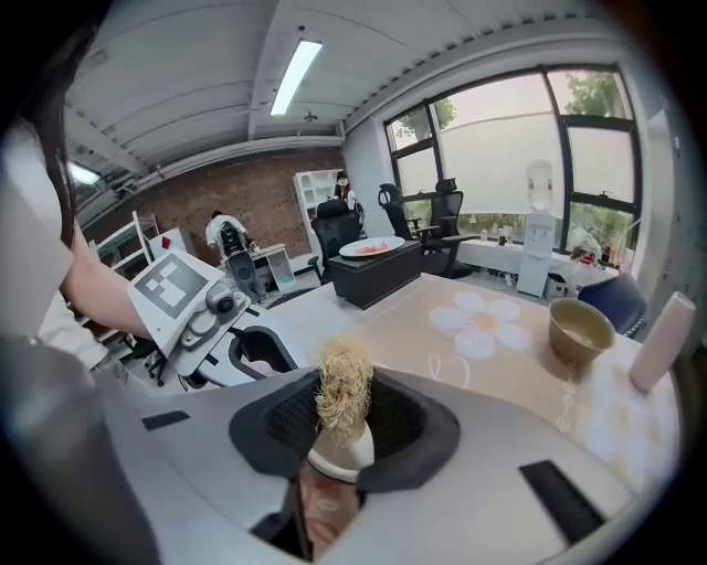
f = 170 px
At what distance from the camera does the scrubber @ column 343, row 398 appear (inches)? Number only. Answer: 3.1
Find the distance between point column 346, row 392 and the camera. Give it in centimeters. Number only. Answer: 8.1
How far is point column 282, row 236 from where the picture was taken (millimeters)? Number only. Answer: 2945
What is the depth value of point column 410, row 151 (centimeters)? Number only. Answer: 222.9
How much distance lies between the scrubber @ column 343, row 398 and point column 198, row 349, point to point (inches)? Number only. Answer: 5.5
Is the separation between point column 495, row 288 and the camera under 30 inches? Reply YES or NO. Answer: NO
